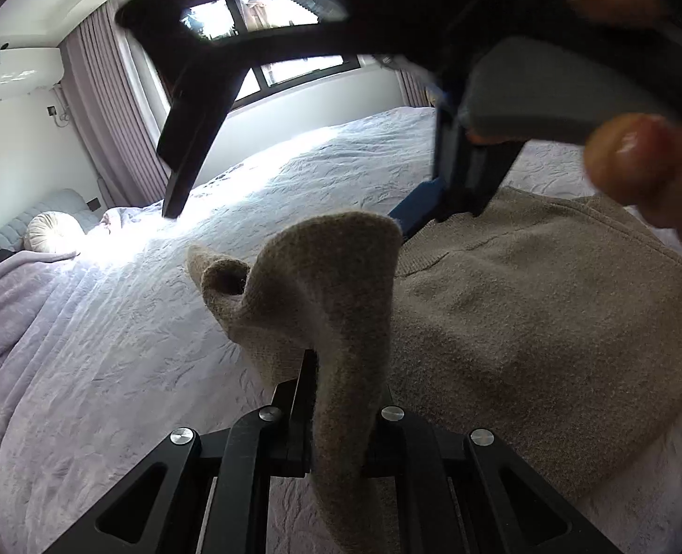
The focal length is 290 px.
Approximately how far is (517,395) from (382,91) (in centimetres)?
194.0

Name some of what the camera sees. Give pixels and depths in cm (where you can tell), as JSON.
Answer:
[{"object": "round pillow", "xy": [52, 235]}, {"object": "air conditioner", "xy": [12, 76]}, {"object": "window", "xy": [255, 10]}, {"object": "brown knit sweater", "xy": [518, 314], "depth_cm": 15.0}, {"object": "lavender quilted cover", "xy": [96, 361], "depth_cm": 31.2}]

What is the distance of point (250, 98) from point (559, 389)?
2113 millimetres

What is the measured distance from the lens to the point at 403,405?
0.136 metres

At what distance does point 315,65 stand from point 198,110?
2.071 m

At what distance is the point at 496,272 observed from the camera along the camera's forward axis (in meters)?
0.188

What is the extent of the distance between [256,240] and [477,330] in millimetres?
358

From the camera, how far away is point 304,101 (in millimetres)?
1582

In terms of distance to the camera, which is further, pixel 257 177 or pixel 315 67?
pixel 315 67

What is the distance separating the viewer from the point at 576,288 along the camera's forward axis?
14.7 centimetres

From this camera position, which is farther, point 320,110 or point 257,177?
point 320,110

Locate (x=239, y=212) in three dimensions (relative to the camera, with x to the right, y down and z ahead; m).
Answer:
(-0.222, -0.142, 0.601)

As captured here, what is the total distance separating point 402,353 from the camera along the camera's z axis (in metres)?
0.162

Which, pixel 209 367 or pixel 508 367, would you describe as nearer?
pixel 508 367

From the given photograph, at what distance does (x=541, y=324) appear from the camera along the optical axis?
13.8cm

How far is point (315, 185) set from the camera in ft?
1.762

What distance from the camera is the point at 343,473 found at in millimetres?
70

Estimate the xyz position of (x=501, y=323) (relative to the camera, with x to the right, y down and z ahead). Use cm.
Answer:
(9.4, 2.6, 14.9)
